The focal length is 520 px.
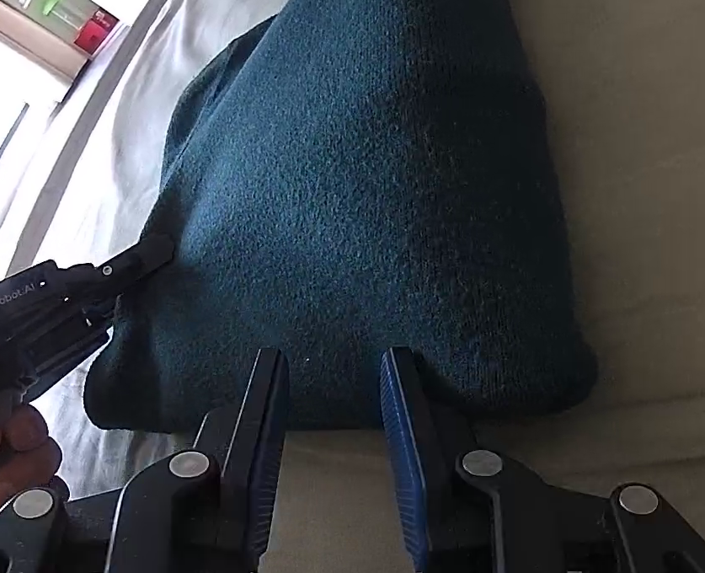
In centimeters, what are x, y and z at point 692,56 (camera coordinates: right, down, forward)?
(10.4, -6.5, 11.9)

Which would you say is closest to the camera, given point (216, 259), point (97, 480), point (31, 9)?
point (216, 259)

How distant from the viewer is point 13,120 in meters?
2.120

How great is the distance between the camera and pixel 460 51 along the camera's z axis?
0.138 meters

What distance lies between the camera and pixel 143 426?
22.0cm

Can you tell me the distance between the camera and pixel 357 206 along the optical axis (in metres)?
0.144

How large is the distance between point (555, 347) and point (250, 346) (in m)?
0.102

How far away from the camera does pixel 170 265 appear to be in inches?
9.14

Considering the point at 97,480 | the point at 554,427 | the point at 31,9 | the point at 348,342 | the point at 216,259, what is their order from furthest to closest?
the point at 31,9 > the point at 97,480 > the point at 216,259 > the point at 348,342 > the point at 554,427

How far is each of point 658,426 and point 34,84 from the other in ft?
8.867

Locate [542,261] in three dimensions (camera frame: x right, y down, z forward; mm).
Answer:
(45, -5, 115)

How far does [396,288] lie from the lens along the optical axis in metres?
0.128

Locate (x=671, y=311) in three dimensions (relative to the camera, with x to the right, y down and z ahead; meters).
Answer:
(0.074, 0.008, 0.104)

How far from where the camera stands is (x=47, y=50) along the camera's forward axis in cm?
198.7

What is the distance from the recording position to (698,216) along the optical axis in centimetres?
10.6

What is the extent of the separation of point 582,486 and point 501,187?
0.075 metres

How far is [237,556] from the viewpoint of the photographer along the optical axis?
6.8 centimetres

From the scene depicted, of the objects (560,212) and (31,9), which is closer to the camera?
(560,212)

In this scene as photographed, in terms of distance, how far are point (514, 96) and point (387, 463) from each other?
0.110 m

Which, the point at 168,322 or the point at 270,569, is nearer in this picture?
the point at 270,569

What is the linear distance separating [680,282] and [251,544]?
0.348ft

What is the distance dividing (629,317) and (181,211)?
20.7 cm

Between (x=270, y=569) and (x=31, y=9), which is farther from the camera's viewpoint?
(x=31, y=9)
